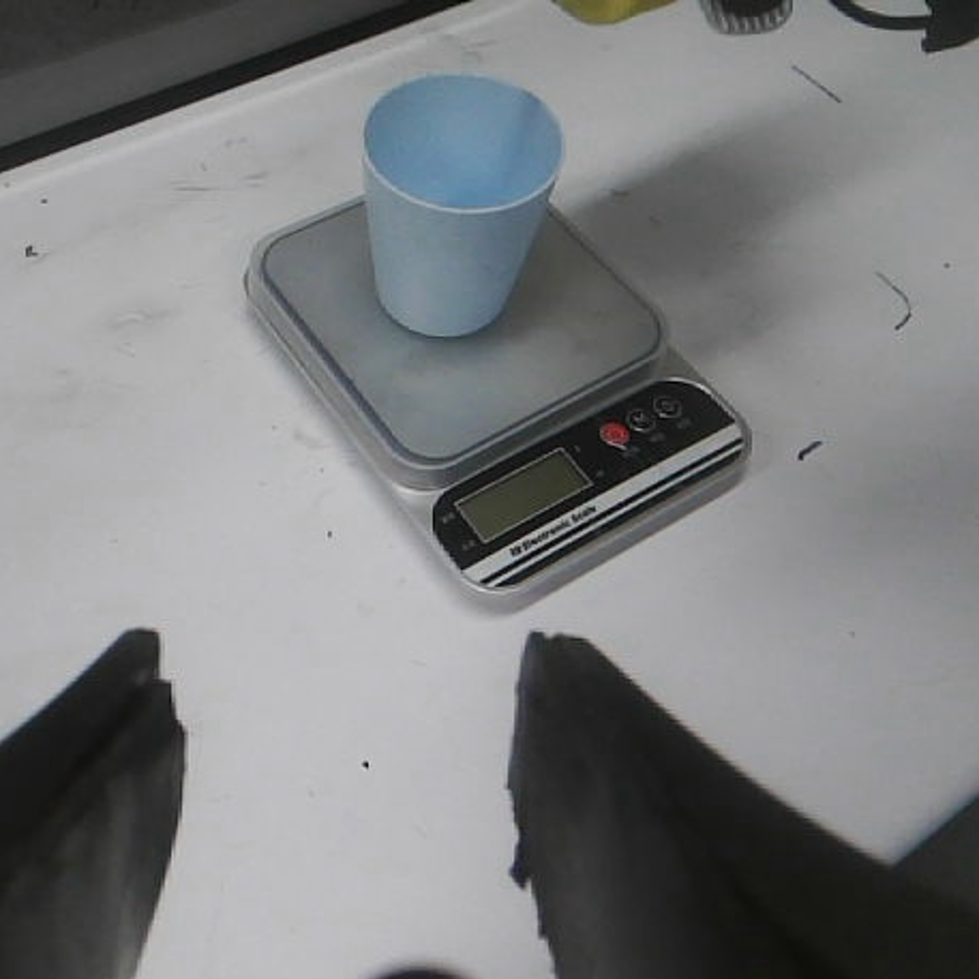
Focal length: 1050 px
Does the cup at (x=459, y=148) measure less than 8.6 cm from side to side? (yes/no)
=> Yes.
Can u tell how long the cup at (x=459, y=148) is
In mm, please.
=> 99 mm.
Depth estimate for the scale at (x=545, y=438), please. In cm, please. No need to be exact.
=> Approximately 43 cm.
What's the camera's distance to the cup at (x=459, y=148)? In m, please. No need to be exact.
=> Around 0.42 m.
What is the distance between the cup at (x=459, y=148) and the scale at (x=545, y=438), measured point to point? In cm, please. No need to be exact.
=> Roughly 12 cm in a straight line.
